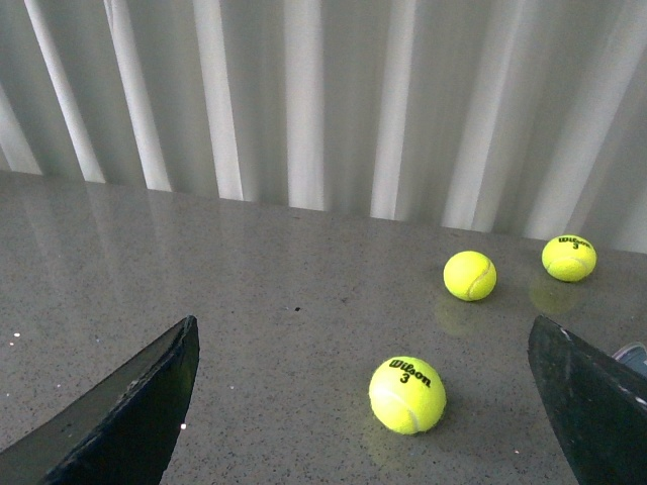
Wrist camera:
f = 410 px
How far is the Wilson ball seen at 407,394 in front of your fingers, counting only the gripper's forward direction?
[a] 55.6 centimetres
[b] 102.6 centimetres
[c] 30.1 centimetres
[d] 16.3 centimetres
d
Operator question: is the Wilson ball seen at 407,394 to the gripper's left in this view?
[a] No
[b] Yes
a
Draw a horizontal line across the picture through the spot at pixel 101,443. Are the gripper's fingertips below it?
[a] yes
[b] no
b
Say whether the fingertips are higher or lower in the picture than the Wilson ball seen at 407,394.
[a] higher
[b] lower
a
